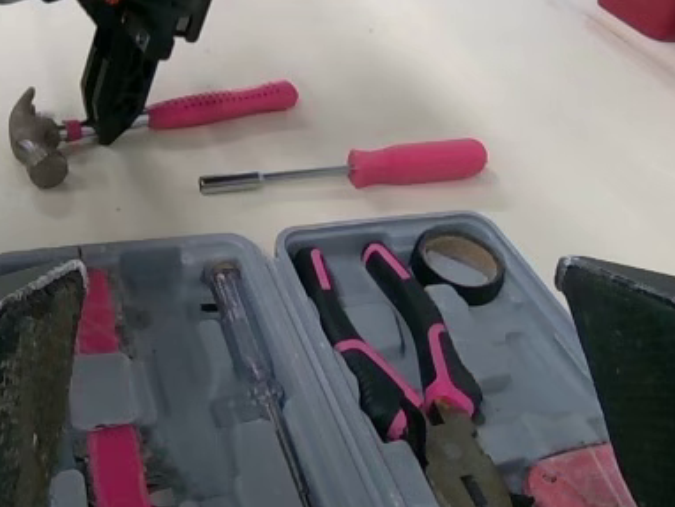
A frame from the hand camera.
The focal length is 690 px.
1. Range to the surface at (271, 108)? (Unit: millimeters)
Somewhere near 417mm.
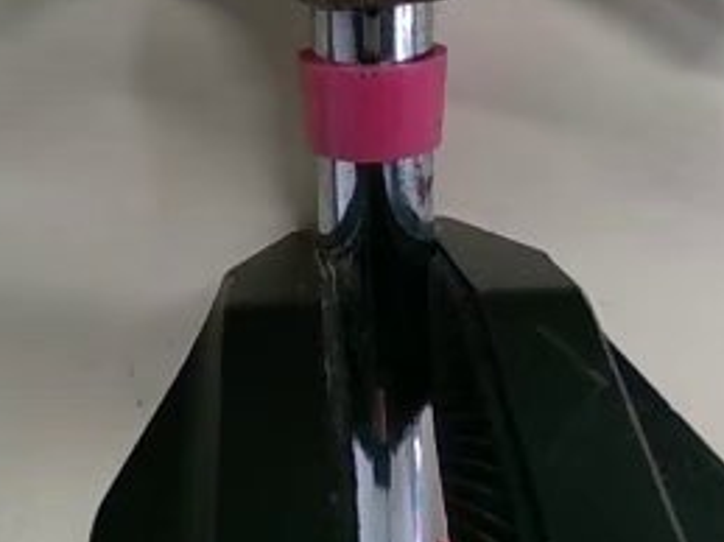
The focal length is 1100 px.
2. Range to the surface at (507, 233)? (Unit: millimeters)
Somewhere near 103mm.
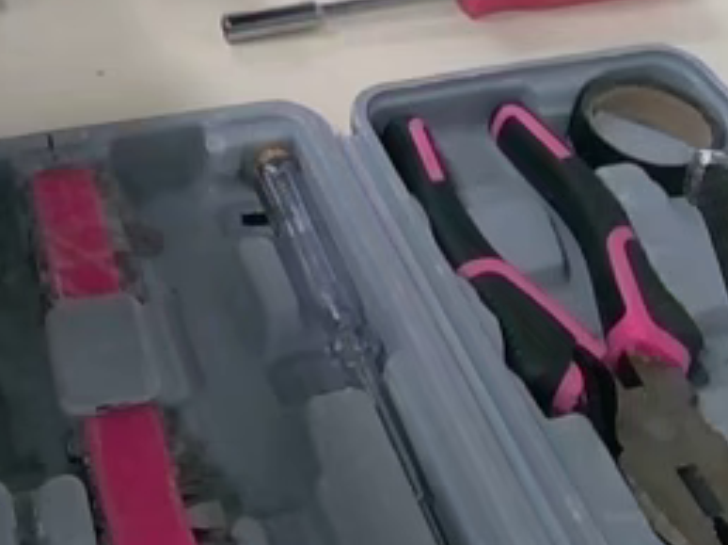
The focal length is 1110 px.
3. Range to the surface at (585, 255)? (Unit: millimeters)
Somewhere near 293mm.
